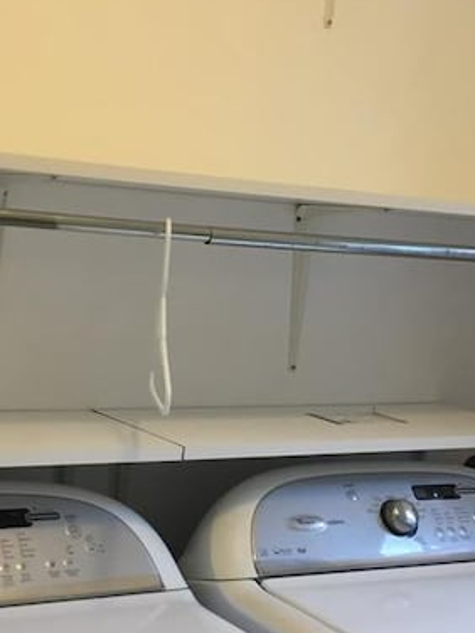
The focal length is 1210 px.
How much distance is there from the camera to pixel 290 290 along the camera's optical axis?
222 centimetres

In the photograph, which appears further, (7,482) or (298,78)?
(298,78)

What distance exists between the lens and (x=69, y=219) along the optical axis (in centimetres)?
177

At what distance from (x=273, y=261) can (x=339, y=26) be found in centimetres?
44

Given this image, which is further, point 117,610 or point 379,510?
point 379,510

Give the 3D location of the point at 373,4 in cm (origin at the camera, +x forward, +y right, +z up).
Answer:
(224, 25, 57)

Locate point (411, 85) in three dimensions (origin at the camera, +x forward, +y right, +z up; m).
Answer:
(2.31, 0.33, 0.44)

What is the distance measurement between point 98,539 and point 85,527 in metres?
0.03

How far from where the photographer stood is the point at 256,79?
2124mm

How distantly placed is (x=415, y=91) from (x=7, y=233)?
85 centimetres

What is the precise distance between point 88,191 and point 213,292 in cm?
30

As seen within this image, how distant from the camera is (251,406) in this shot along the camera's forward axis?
2.21 m

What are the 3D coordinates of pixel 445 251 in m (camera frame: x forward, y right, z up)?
(2.13, 0.36, 0.11)

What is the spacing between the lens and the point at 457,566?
1.98 m

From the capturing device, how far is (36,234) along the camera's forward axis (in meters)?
1.96

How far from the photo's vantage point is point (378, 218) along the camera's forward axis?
230 centimetres

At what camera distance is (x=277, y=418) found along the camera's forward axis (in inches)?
83.3

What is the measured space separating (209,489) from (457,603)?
55cm

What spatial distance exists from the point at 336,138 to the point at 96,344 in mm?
589

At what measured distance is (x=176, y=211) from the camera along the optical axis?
2.08 metres
